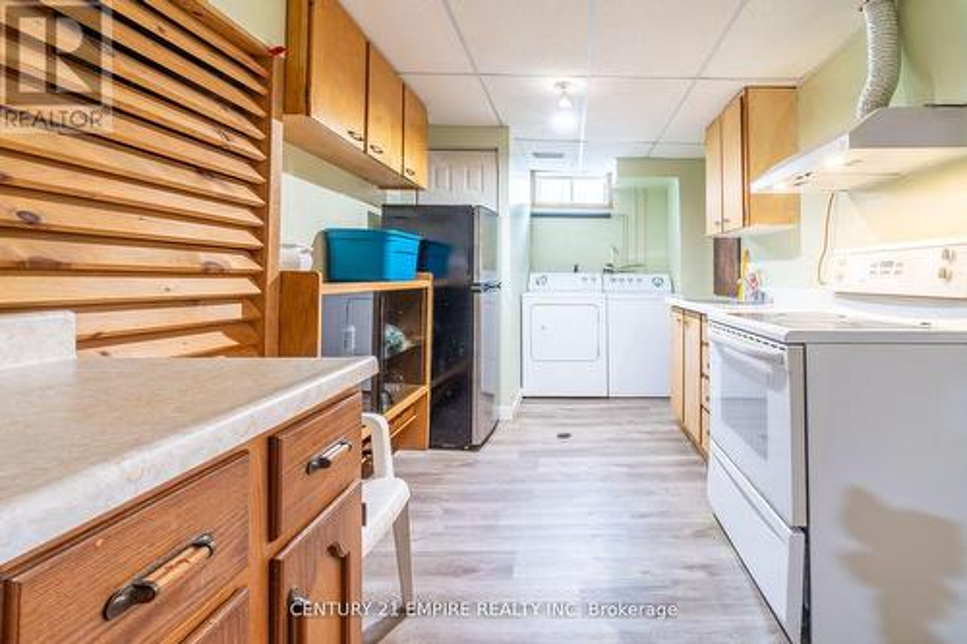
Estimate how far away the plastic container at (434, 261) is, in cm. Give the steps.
Edges: (435, 240), (436, 278)
Actual size: about 22.8 cm
Size in pixels = sqrt((436 - 435)^2 + (278 - 240)^2) = 38 px
Focal length: about 500 px
Depth = focal length * actual size / size in pixels = 500 * 22.8 / 38 = 300.0 cm
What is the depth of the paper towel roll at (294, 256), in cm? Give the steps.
Edges: (279, 256), (312, 256)
Actual size: about 11.3 cm
Size in pixels = 312 - 279 = 33 px
Depth = focal length * actual size / size in pixels = 500 * 11.3 / 33 = 171.2 cm
